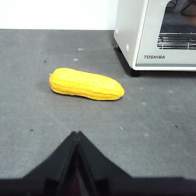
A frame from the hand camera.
**Question:** my fingertips and the corn cob at (86,83): how far apart? No need to be exact.
**Answer:** Around 237 mm, I'd say.

